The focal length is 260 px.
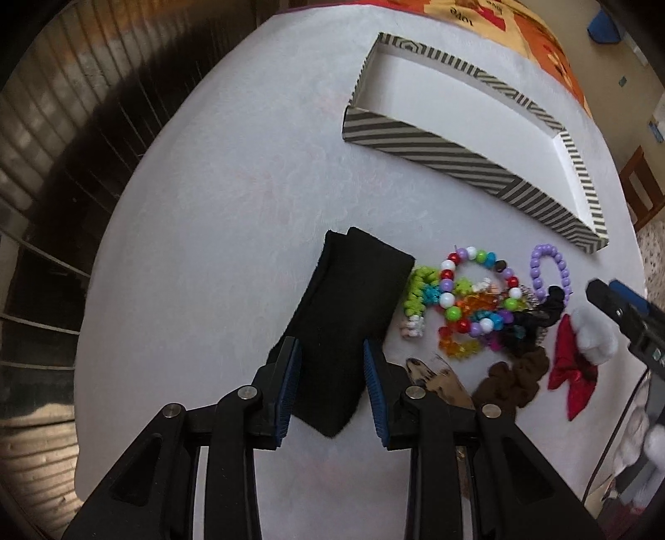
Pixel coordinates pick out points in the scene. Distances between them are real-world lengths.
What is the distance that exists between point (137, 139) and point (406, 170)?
348 mm

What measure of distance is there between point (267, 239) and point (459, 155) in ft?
0.51

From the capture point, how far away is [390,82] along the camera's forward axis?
0.22 meters

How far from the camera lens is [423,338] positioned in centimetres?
15.0

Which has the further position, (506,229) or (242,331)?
(506,229)

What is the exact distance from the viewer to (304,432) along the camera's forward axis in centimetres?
12.9

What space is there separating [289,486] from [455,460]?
0.12 meters

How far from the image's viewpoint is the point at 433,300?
148 mm

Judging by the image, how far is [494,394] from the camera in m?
0.13

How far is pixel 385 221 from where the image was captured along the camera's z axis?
0.17 meters

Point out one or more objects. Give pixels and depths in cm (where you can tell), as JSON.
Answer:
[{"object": "brown scrunchie", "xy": [515, 381], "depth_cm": 12.6}, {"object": "black fabric band", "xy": [344, 315]}]

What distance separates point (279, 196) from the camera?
16.7cm

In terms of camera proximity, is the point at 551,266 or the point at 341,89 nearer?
the point at 551,266

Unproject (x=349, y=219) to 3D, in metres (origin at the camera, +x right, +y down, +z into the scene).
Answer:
(0.011, -0.039, 0.167)

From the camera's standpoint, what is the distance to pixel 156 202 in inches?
6.16

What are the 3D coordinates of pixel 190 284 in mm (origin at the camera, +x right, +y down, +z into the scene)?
(-90, 4, 145)

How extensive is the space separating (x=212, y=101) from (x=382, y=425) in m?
0.29

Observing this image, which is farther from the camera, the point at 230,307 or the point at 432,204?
the point at 432,204
